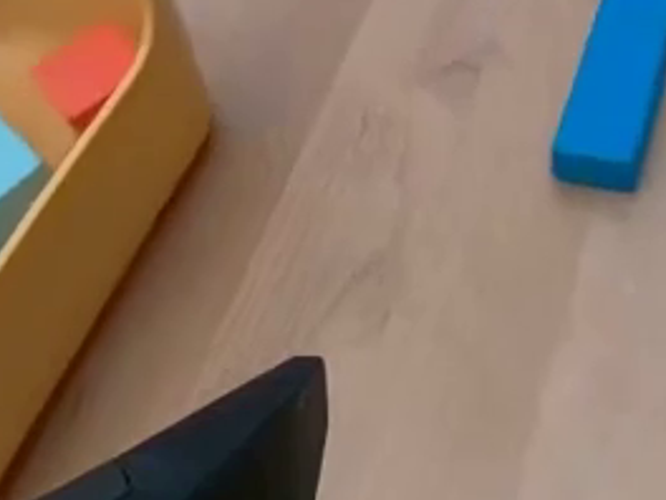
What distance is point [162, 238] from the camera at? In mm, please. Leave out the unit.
262
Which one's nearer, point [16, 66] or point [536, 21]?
point [536, 21]
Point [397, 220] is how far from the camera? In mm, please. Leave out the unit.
240
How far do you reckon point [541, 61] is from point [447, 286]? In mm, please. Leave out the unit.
83
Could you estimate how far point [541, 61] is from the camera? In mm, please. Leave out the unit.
254
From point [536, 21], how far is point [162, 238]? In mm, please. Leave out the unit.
137
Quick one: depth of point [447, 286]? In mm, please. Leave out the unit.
225
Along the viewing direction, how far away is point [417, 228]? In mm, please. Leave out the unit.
237
